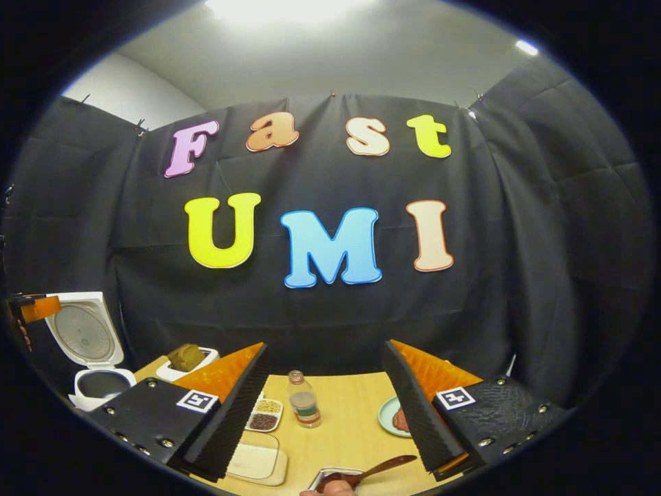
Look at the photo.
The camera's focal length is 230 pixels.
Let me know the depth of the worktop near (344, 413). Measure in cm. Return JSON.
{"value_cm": 40.6}
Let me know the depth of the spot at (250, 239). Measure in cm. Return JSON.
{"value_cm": 73.6}
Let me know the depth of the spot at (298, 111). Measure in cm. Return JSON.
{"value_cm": 81.4}
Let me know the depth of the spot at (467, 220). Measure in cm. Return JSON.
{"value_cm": 75.4}
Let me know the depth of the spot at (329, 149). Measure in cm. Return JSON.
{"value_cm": 78.9}
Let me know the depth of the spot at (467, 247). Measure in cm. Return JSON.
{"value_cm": 73.9}
